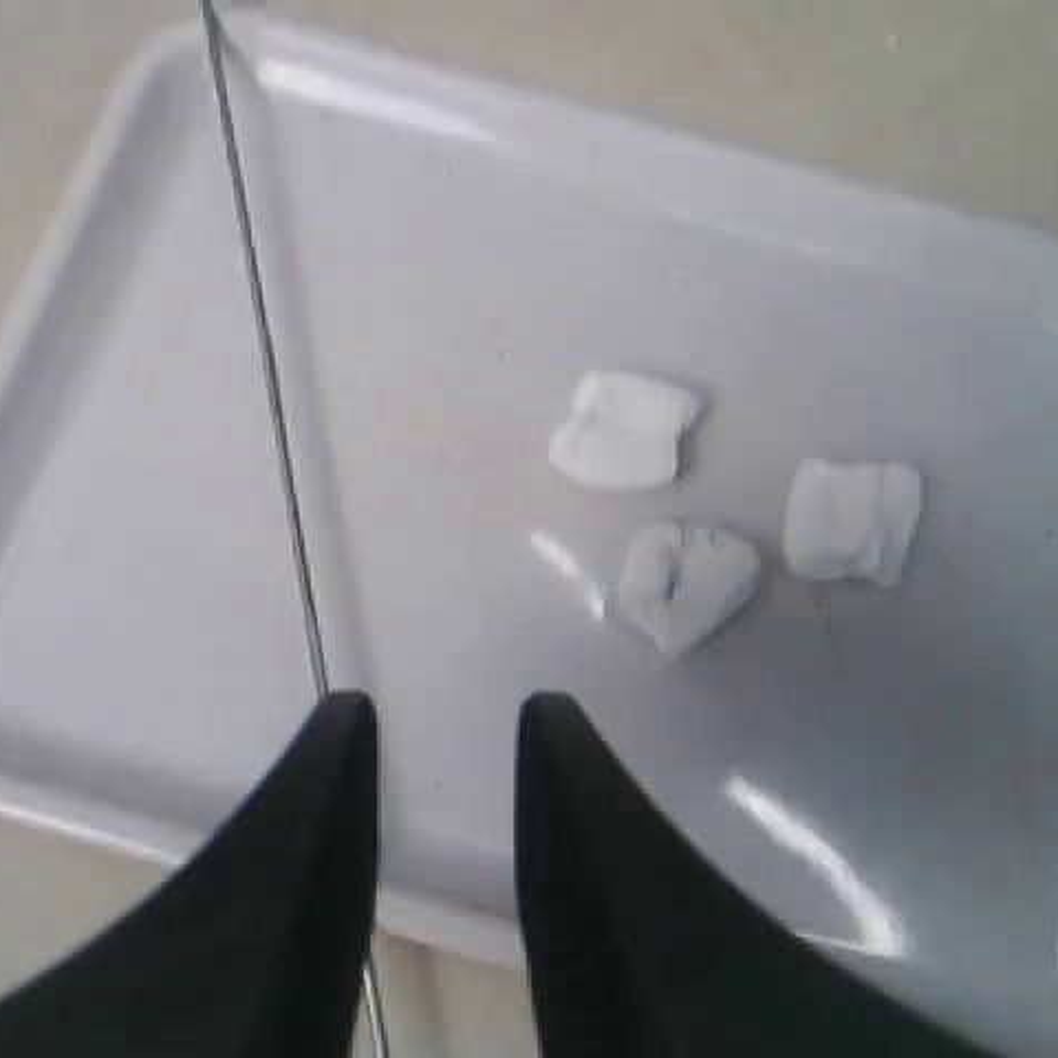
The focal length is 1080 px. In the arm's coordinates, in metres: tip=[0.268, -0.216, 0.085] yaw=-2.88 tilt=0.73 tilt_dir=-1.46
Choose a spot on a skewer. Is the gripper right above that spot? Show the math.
Skewer: pixel (272, 375)
Spot straight below the gripper: (376, 822)
Offset right in the image ≈ -0.026 m
Offset up in the image ≈ 0.098 m
Image right, in the arm's axes = (cos(yaw), sin(yaw)) = (cos(-2.88), sin(-2.88)) = (-0.966, -0.259)
Image up, in the arm's axes = (-sin(yaw), cos(yaw)) = (0.259, -0.966)
Move = offset right * image right + offset up * image up = -0.026 * (-0.966, -0.259) + 0.098 * (0.259, -0.966) = (0.050, -0.088) m
Target = tip + move = (0.268, -0.216) + (0.050, -0.088) = (0.318, -0.304) m
Distance to move = sqrt(0.050^2 + (-0.088)^2) = 0.101 m
Lined up (within 0.02 m)? 0.101 >= 0.02, so no
